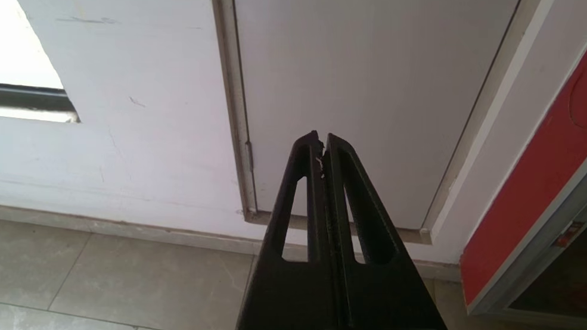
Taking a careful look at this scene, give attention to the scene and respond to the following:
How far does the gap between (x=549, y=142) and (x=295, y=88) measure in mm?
495

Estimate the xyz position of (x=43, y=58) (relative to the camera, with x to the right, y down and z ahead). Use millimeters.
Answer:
(-595, -255, 910)

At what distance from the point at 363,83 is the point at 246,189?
468 millimetres

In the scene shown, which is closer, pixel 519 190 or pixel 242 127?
pixel 519 190

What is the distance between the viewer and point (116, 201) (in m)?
1.192

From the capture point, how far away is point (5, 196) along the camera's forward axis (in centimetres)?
127.6

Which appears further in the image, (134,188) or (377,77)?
(134,188)

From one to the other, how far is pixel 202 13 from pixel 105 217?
84.7 cm

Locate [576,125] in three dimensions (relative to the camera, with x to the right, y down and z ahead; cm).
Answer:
(47.1, -6.6, 64.7)

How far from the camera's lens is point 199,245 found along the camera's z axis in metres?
1.281

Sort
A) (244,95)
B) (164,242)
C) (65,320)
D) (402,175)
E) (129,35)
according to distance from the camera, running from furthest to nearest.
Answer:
(164,242) → (65,320) → (402,175) → (244,95) → (129,35)

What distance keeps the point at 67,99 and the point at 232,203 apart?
0.503 metres

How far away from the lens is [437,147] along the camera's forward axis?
35.07 inches

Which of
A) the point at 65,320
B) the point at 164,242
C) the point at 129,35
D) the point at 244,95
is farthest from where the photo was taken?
the point at 164,242

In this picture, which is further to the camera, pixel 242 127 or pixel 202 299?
pixel 202 299

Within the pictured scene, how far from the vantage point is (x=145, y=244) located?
1.299m

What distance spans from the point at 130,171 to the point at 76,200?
296 mm

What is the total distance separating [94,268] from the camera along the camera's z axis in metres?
1.237

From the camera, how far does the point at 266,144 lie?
963 mm

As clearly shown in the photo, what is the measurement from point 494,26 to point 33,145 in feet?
3.777

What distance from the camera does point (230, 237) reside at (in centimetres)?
123.9

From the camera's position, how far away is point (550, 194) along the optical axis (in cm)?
69.7

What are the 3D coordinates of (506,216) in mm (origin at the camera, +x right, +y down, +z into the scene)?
(466, 113, 853)
